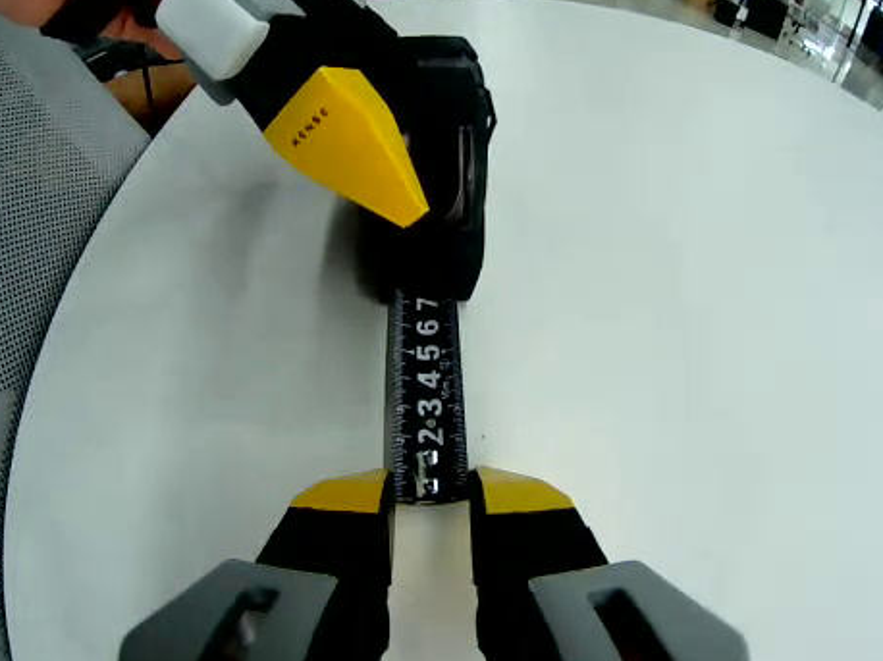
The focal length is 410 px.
Toward the blade at <425, 392> in the image: is the case at <436, 162> moved up or down?
a) up b) down
b
With the gripper camera view in mind, would the blade at <425, 392> be narrower than 0.4in?
a) No b) Yes
a
